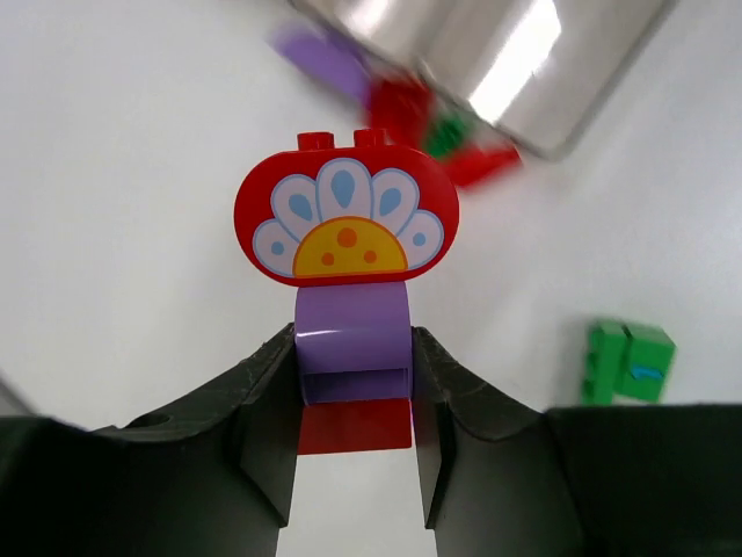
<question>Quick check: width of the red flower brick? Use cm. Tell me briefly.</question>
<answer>roughly 3.8 cm</answer>
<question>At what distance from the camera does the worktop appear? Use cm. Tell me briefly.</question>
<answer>The worktop sits about 34.9 cm away.</answer>
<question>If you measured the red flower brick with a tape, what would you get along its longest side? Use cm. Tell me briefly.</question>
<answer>Roughly 6.2 cm.</answer>
